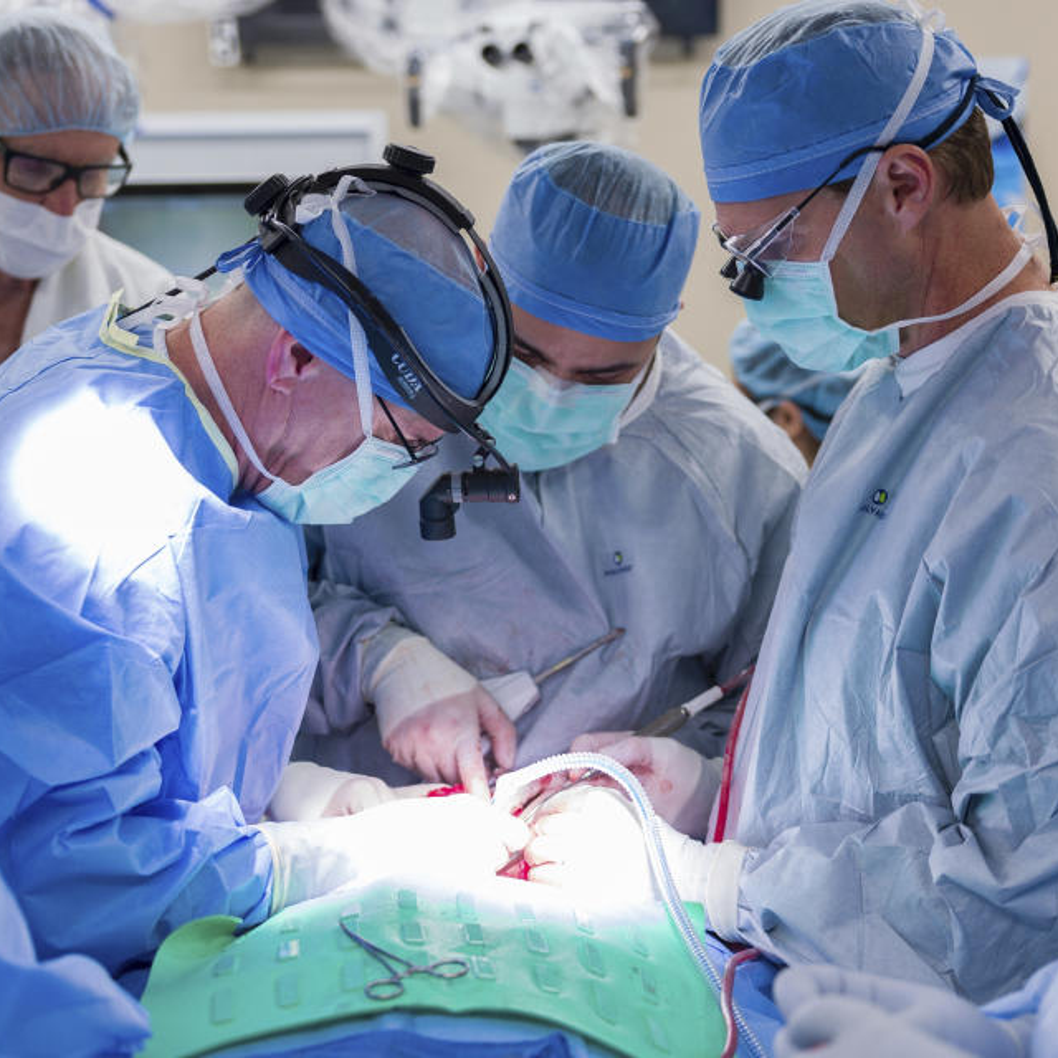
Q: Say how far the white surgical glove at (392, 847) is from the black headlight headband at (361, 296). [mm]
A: 377 mm
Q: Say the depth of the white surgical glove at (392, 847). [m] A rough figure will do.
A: 1.34 m
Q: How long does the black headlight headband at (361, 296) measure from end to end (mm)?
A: 228 mm
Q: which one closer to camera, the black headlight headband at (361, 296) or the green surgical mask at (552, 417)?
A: the black headlight headband
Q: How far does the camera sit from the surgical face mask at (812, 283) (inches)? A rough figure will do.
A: 55 in
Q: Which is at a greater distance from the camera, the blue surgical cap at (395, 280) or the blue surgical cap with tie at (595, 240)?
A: the blue surgical cap with tie
